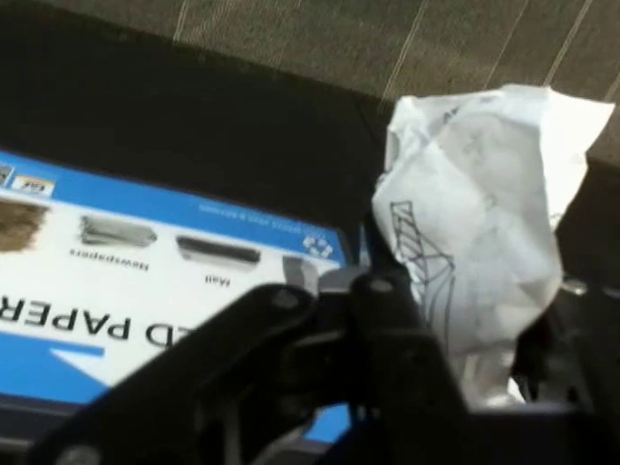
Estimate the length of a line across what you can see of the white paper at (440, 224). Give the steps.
Real size ~ 4.0 cm
Endpoints: (372, 204), (559, 261)
Size in the image = sqrt((559 - 372)**2 + (261 - 204)**2) = 195 px
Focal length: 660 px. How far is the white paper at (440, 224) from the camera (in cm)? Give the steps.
Distance from the camera = focal length * real size / size in the image = 660 * 4.0 / 195 = 13.5 cm
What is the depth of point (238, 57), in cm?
90.0
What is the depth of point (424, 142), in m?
0.144
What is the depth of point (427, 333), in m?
0.106
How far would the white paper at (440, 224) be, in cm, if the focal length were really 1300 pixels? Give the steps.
Distance from the camera = focal length * real size / size in the image = 1300 * 4.0 / 195 = 26.7 cm
